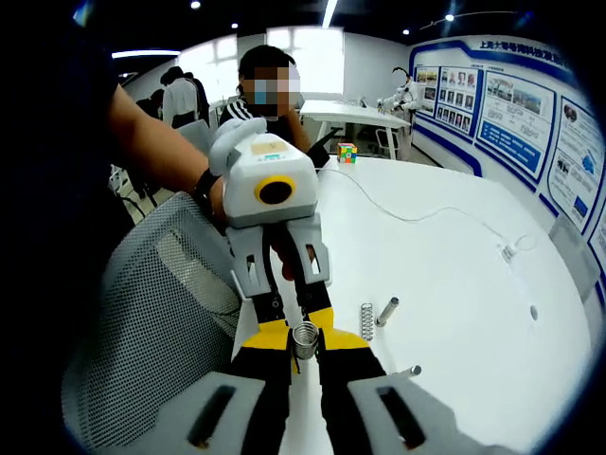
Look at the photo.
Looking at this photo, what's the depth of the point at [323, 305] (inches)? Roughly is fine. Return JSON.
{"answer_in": 6}
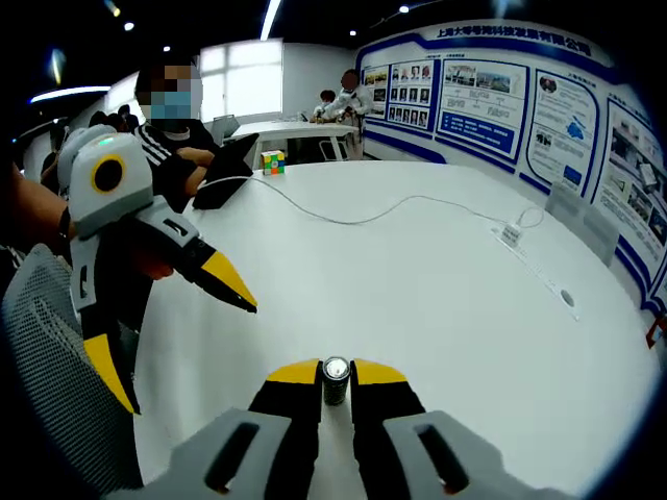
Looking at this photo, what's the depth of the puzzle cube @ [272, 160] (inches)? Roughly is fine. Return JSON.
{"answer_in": 20}
